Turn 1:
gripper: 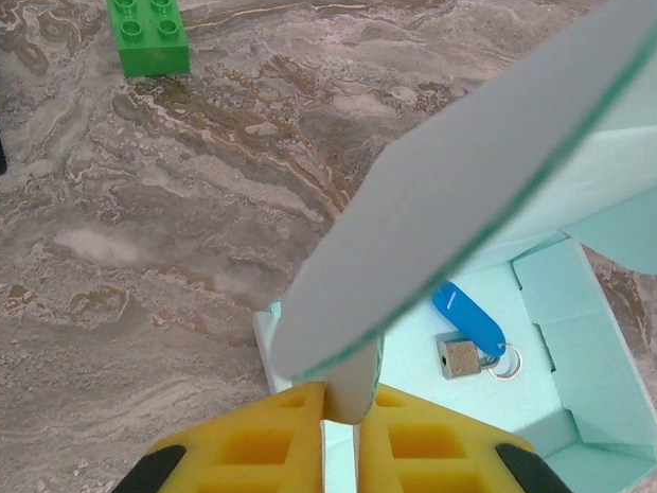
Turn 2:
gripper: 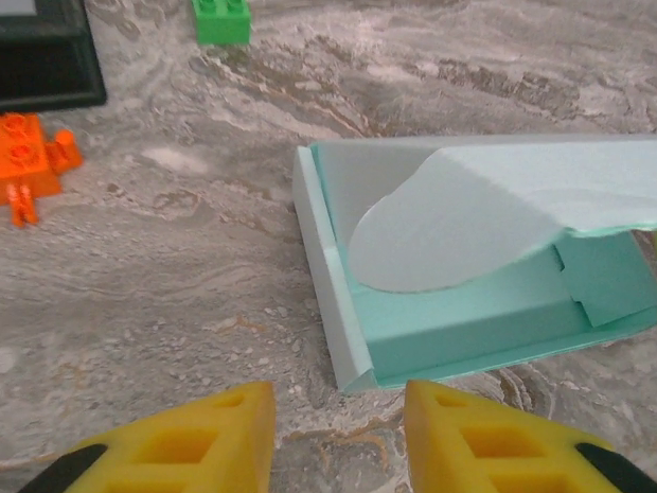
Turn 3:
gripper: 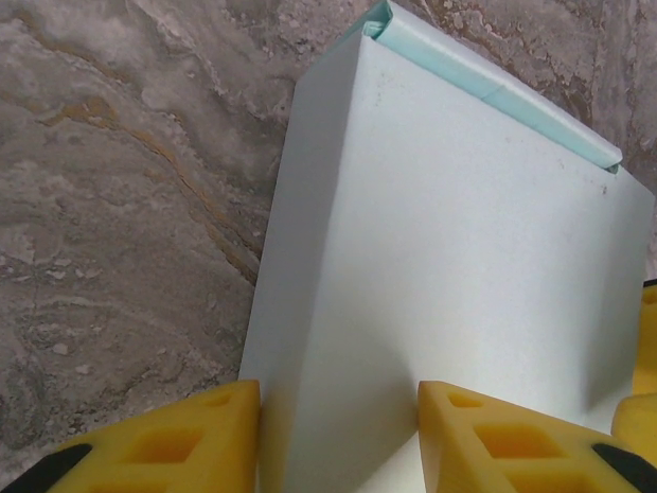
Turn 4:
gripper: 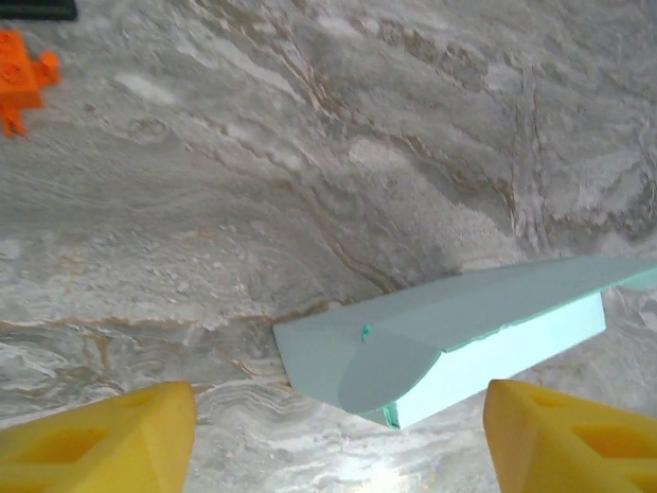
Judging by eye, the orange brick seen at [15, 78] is 19.9 centimeters from the camera.
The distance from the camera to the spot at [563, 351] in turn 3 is 12.2 centimeters.
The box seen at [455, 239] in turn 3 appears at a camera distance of 9.9 centimeters.
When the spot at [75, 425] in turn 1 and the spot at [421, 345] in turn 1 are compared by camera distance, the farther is the spot at [421, 345] in turn 1.
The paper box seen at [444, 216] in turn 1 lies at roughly 5.5 centimeters from the camera.
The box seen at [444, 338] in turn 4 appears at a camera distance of 14.3 centimeters.
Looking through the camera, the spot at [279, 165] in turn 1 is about 21.5 centimeters away.
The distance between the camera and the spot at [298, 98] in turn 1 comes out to 23.2 centimeters.
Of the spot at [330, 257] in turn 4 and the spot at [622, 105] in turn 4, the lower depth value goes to the spot at [330, 257] in turn 4.
